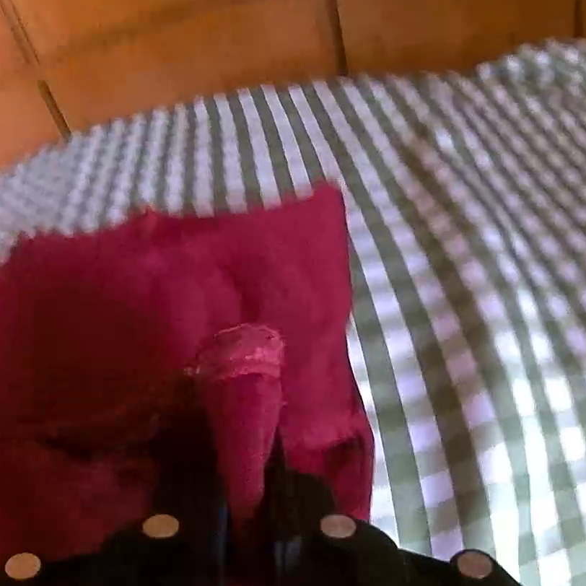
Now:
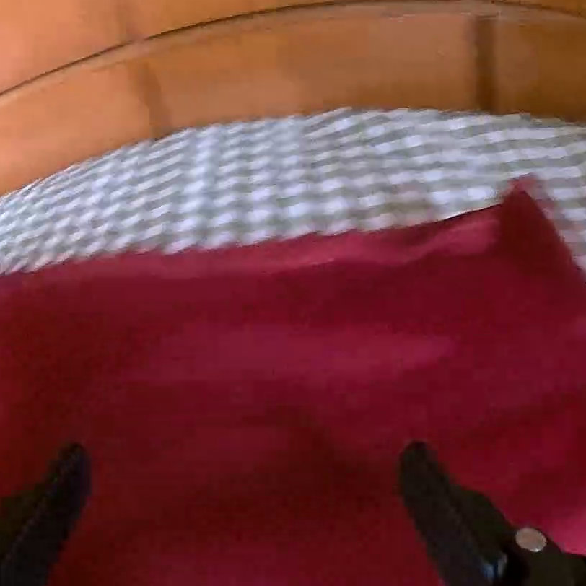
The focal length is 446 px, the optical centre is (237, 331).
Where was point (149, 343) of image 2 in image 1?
[24, 301]
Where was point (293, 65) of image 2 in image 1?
[164, 64]
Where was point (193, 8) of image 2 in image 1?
[76, 29]
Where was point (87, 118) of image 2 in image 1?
[4, 130]
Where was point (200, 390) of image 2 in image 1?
[49, 326]
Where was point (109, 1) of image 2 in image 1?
[8, 31]
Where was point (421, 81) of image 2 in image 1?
[279, 61]
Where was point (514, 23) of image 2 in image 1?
out of view
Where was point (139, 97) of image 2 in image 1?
[43, 108]
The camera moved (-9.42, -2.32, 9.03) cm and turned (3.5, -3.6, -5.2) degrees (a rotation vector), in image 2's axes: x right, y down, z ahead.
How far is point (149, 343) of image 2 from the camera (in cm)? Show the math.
Same point in image 1: (24, 301)
Lens distortion: too large to triangulate
Depth ≈ 23.1 cm
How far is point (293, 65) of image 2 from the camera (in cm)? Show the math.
Same point in image 1: (164, 64)
Lens distortion: too large to triangulate
Depth ≈ 42.4 cm
